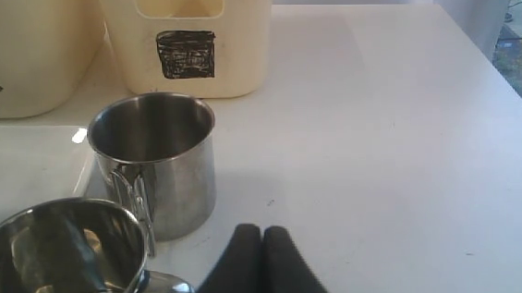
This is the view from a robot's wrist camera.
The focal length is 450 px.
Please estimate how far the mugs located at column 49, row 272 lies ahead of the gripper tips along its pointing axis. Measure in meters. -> 0.142 m
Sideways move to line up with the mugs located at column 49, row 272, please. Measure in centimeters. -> left 13.2 cm
